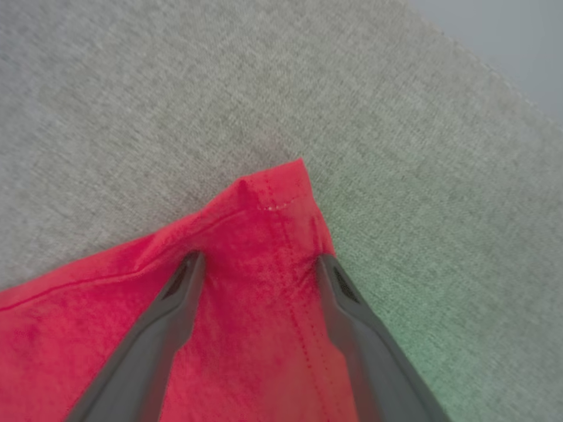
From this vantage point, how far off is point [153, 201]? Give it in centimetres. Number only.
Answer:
10.6
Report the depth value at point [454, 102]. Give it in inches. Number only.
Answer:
5.0
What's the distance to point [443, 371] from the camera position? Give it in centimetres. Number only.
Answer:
12.4
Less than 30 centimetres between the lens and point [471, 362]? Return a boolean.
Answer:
true
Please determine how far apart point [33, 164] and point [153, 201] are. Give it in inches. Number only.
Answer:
1.9
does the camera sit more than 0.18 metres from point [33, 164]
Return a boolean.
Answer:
false
